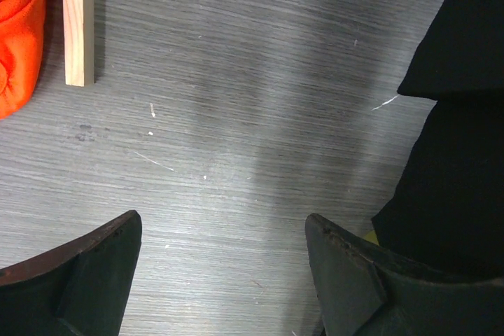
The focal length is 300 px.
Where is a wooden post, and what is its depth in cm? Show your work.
Position in the image: (84, 52)
Endpoints: (64, 43), (93, 43)
Size in pixels = 93 - 64 = 29 px
Actual size: about 1.7 cm
Depth = focal length * actual size / size in pixels = 300 * 1.7 / 29 = 17.6 cm
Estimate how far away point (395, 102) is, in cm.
24.8
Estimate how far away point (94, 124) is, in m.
0.227
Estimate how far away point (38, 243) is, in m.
0.255
